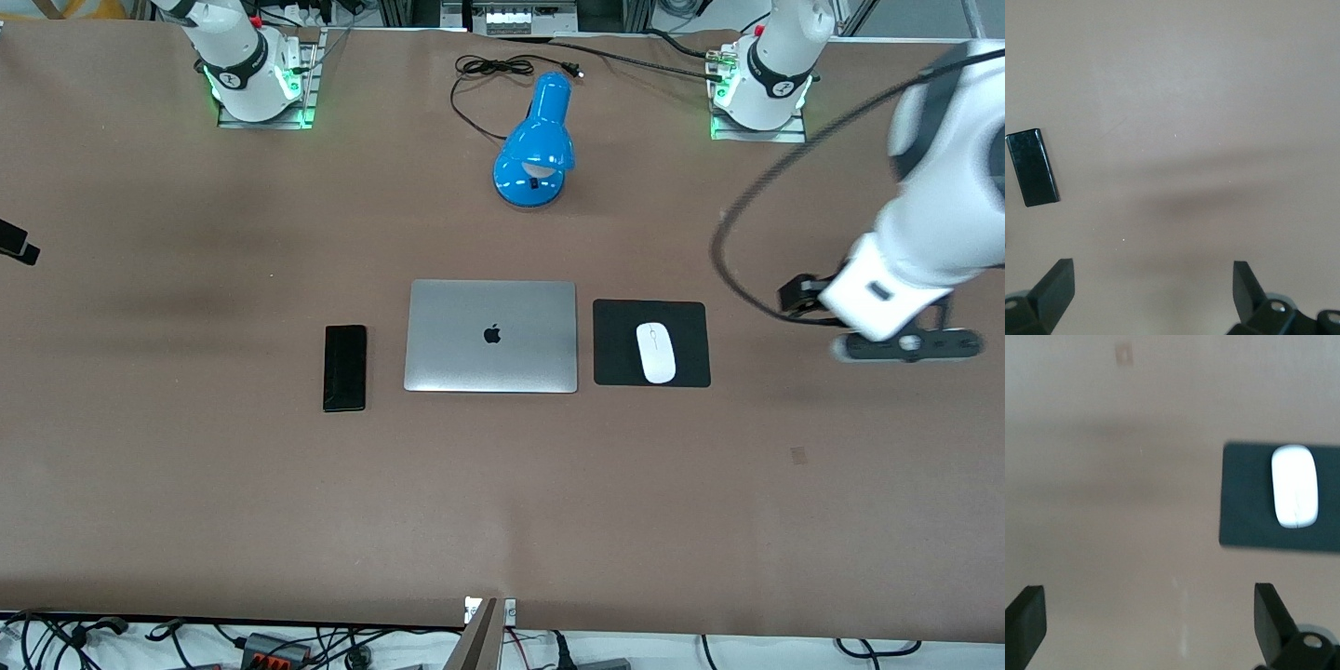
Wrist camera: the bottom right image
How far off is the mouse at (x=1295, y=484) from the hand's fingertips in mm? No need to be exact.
372mm
